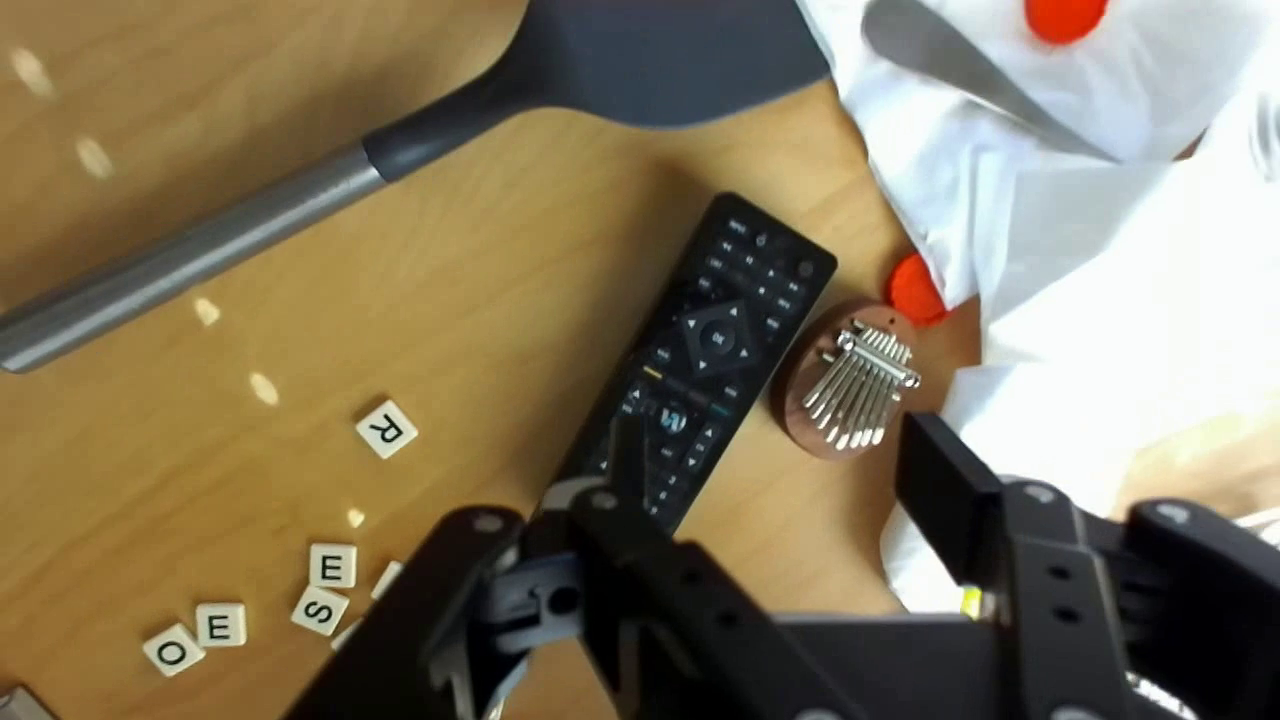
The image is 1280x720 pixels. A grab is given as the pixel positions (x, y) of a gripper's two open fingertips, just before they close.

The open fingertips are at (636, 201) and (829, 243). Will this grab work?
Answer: No

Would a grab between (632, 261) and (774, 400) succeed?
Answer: Yes

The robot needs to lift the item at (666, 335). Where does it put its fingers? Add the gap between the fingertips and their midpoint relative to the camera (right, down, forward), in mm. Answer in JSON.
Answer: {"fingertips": [[608, 322], [761, 406]], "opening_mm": 75, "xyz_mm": [18, 1, 306]}

